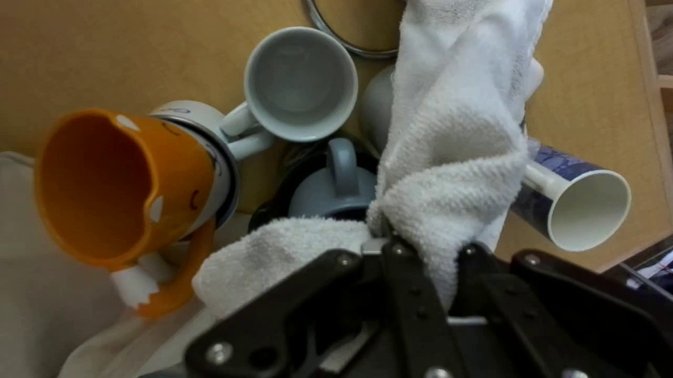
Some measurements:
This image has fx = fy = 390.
Prompt: Can you tell how far the towel at [458, 121] is from the camera? Report lengths in inches. Reply in plain English.
Response: In camera coordinates, the towel at [458, 121] has a depth of 5.2 inches.

Prompt: How big is the depth gap between pixel [639, 51] and pixel [592, 286]? Report lengths in inches. Reply in plain English.
Response: Measured from the camera, pixel [639, 51] sits behind pixel [592, 286] by 10.8 inches.

Prompt: Pick the farther one: pixel [109, 123] or pixel [301, 132]. Reply in plain English.
Response: Checking pixel [109, 123] against pixel [301, 132], the farther from the camera turns out to be pixel [301, 132].

Prompt: Depth of pixel [135, 97] from the viewer? Report lengths in inches. Reply in plain English.
Response: Seen from the camera, pixel [135, 97] lies at a depth of 12.7 inches.

Prompt: Ranking pixel [545, 218] and pixel [467, 171] by distance from the camera, which comes out farther? Reply in plain English.
Response: Between pixel [545, 218] and pixel [467, 171], the greater distance from the camera belongs to pixel [545, 218].

Prompt: Estimate the true distance between pixel [545, 218] and the towel at [458, 121]. Report lengths in inches. Reply in plain English.
Response: Taking depth into account, pixel [545, 218] and the towel at [458, 121] are 9.8 inches apart.

